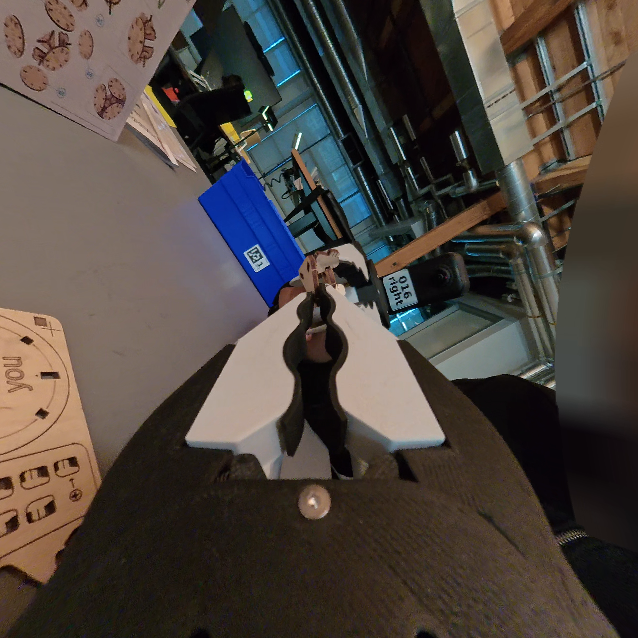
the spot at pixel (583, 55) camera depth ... 212.7 centimetres
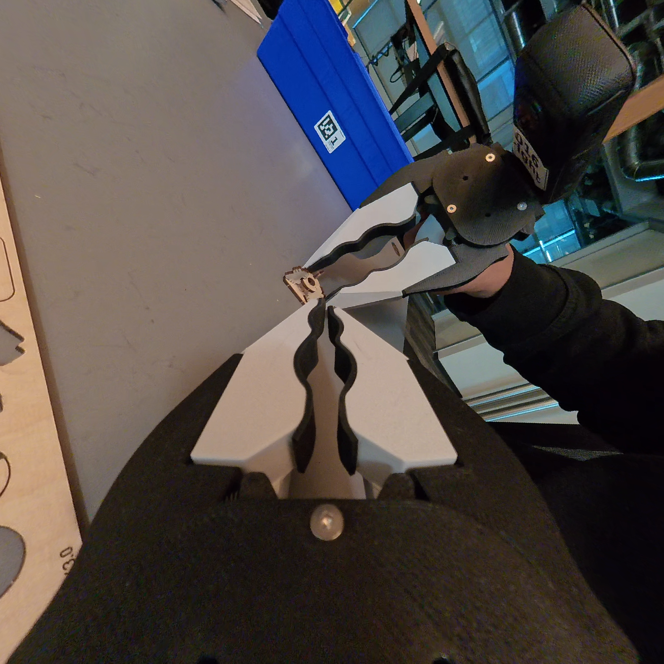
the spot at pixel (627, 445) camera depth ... 27.7 centimetres
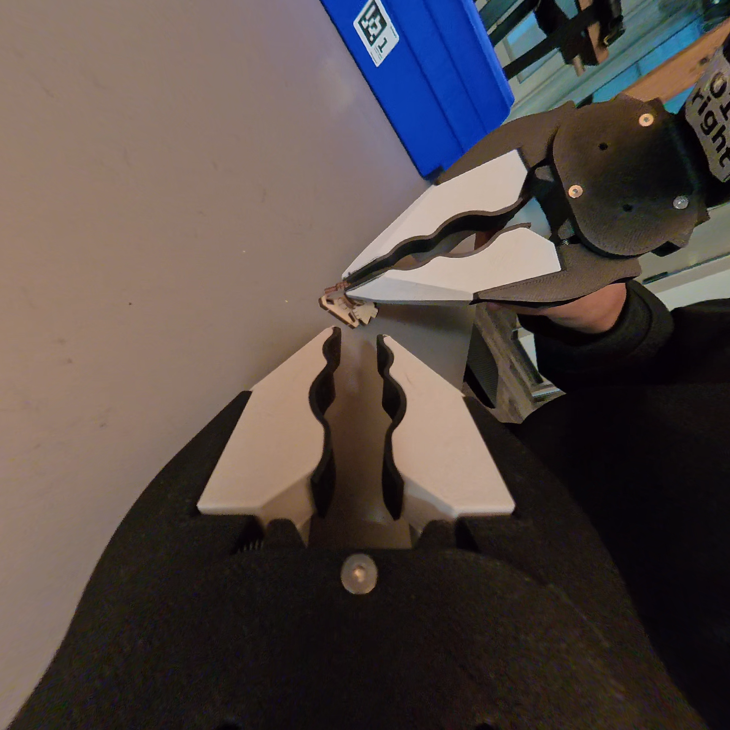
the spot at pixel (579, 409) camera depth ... 23.6 centimetres
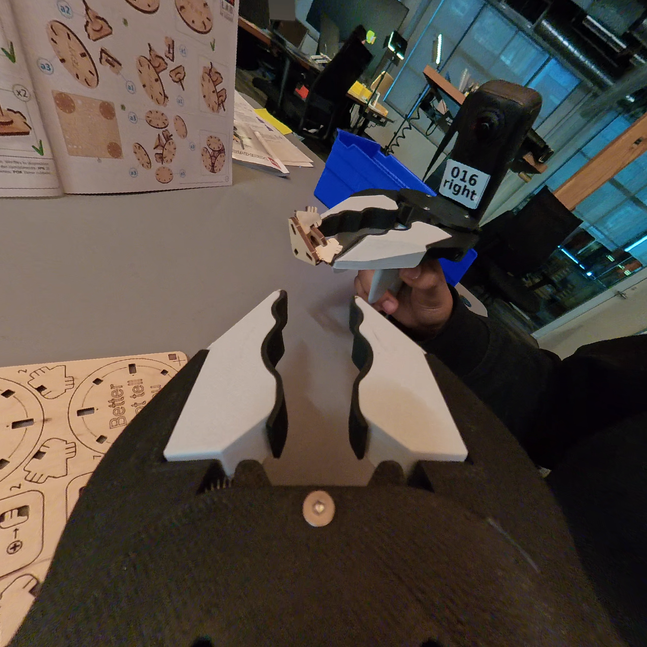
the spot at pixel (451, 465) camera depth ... 6.2 centimetres
